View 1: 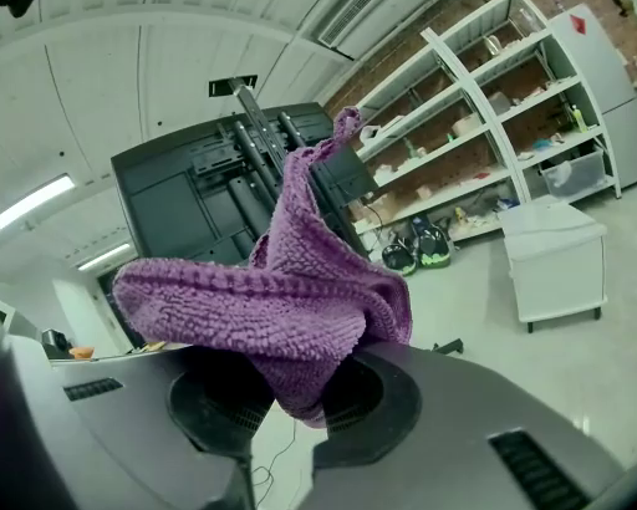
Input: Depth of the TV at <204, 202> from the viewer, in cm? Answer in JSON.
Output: {"result_cm": 62}
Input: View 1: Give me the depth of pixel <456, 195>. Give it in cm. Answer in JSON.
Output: {"result_cm": 155}
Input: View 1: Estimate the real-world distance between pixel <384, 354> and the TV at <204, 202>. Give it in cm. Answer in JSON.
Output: {"result_cm": 75}
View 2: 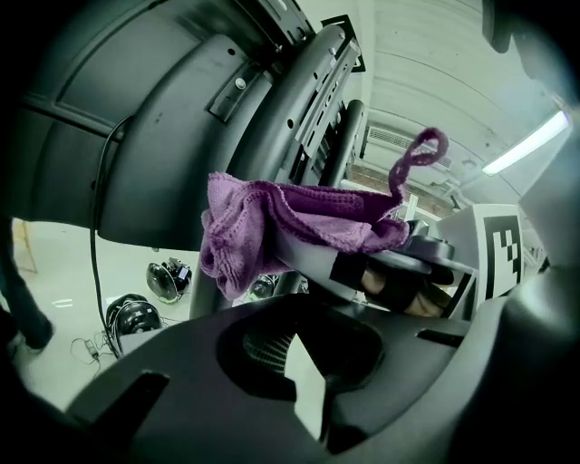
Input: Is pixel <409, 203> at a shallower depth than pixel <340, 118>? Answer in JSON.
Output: {"result": false}
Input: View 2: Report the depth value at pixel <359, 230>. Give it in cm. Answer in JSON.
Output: {"result_cm": 8}
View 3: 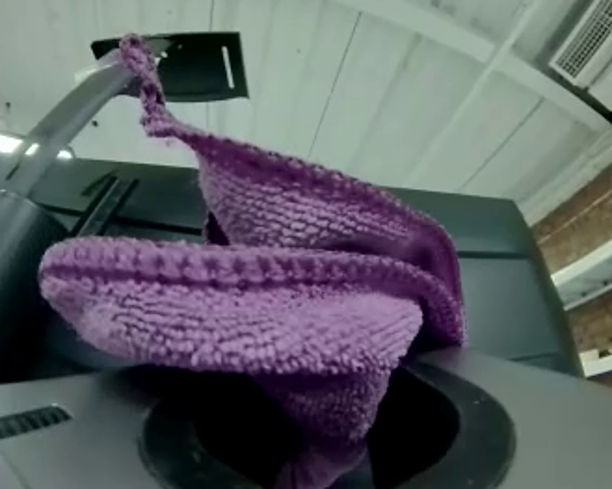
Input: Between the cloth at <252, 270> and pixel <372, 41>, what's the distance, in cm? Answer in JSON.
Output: {"result_cm": 153}
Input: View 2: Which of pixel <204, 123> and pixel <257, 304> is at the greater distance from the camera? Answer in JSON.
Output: {"result": "pixel <204, 123>"}
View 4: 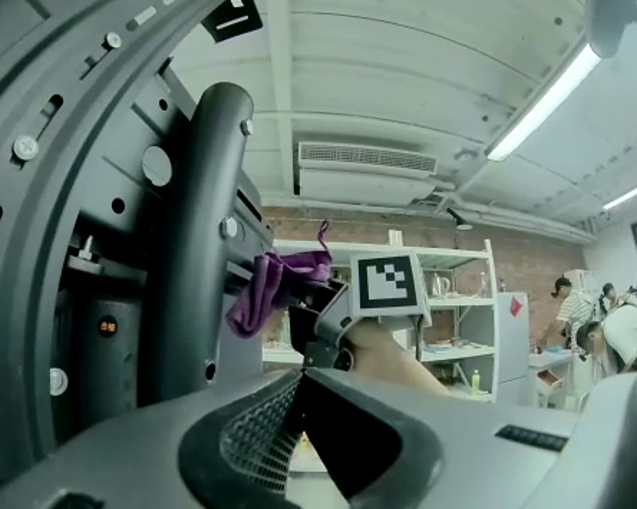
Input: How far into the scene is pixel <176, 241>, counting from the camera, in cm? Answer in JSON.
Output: {"result_cm": 11}
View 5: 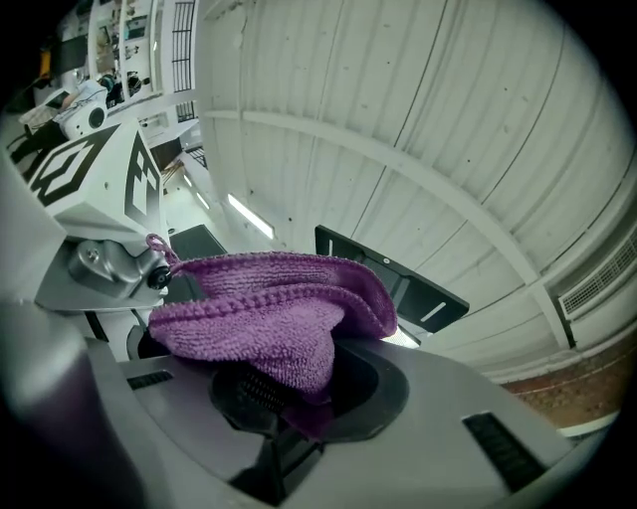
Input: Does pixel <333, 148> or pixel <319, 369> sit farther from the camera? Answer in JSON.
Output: {"result": "pixel <333, 148>"}
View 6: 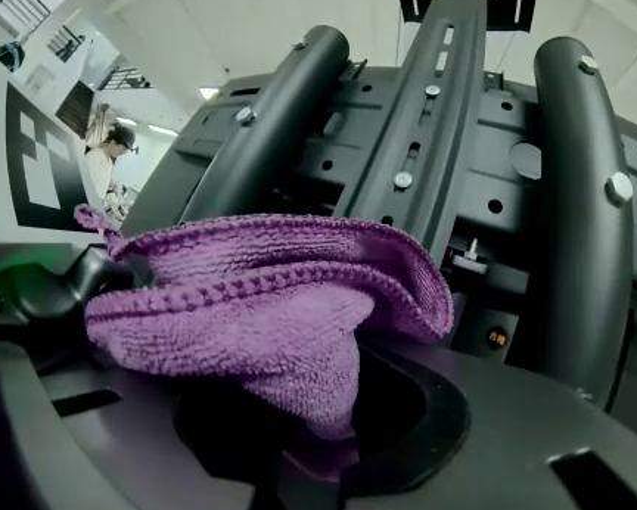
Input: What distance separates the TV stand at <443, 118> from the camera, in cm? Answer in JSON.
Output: {"result_cm": 13}
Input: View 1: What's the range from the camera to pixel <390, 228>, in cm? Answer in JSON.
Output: {"result_cm": 232}
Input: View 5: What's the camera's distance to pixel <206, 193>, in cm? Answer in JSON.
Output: {"result_cm": 425}
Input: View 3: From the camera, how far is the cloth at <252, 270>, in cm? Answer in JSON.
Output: {"result_cm": 6}
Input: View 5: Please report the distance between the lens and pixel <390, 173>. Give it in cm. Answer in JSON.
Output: {"result_cm": 102}
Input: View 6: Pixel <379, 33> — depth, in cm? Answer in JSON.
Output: {"result_cm": 108}
